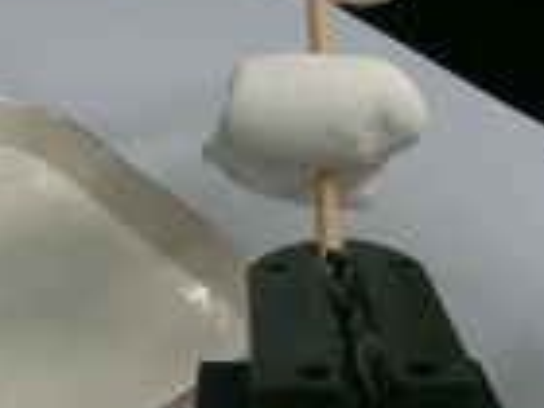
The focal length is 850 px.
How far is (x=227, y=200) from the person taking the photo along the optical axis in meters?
0.355

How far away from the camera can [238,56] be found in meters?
0.483

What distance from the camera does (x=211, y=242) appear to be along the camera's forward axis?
0.296m

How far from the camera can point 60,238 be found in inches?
11.58

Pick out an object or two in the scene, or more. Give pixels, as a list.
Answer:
- thin wooden skewer (320, 204)

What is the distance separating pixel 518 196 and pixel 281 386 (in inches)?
15.88

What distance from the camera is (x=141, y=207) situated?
0.309 metres

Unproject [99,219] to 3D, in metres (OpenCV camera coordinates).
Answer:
(-0.064, 0.006, 0.311)

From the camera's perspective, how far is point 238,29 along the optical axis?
51.5 cm

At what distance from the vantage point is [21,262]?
27.7 cm

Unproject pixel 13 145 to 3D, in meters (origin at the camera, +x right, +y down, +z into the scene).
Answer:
(-0.100, -0.022, 0.327)

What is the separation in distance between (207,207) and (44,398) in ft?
0.430

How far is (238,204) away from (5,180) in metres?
0.096

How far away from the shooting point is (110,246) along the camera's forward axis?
11.82 inches
